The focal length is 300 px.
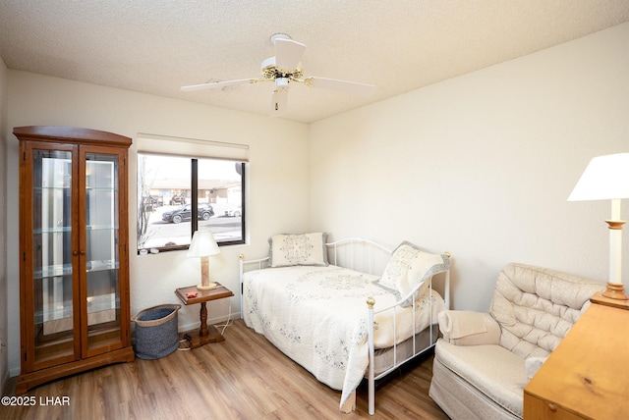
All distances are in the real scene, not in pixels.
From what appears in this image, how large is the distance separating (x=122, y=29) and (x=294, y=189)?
258 cm

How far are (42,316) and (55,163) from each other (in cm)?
121

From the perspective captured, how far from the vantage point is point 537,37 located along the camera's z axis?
1.97 metres

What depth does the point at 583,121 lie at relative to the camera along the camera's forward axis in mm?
1989

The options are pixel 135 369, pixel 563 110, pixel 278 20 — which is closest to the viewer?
pixel 278 20

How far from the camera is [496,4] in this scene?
63.8 inches

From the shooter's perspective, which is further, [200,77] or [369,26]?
[200,77]

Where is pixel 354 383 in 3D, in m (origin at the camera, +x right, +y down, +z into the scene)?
(0.26, 1.12, 1.92)

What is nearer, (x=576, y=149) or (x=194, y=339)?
(x=576, y=149)

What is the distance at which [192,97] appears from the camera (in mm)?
3064

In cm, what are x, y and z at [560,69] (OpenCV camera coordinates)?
(171, -98, 207)

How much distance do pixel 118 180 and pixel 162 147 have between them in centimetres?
63

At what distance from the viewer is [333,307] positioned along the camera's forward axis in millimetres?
2301

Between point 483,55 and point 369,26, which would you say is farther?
point 483,55

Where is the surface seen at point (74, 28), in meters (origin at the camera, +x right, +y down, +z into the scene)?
(-1.46, -1.11, 1.81)

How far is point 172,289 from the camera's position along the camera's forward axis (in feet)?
10.3

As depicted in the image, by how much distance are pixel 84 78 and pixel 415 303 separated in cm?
334

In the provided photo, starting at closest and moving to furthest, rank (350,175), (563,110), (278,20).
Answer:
(278,20)
(563,110)
(350,175)

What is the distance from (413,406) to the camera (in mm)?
2020

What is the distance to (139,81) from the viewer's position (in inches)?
104

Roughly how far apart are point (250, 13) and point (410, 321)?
230cm

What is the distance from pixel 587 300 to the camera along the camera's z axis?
5.66 feet

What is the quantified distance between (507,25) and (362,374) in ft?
7.75
